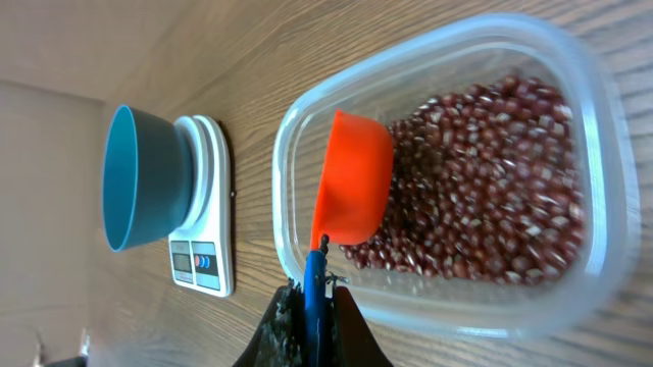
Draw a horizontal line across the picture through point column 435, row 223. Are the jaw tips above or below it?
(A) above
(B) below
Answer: (B) below
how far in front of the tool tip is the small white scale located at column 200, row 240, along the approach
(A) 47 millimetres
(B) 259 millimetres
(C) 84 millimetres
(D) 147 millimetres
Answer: (B) 259 millimetres
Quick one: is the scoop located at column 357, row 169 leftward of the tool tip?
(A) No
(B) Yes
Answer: (A) No
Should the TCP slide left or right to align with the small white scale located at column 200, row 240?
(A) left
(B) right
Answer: (A) left
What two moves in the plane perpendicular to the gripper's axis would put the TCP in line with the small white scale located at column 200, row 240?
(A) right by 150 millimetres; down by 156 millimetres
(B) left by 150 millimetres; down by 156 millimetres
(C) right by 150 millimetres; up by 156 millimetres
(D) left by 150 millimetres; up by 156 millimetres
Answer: (B) left by 150 millimetres; down by 156 millimetres
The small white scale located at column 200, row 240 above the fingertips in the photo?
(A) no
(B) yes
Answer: (B) yes
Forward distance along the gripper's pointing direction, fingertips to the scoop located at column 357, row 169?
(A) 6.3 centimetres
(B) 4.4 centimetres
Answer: (A) 6.3 centimetres
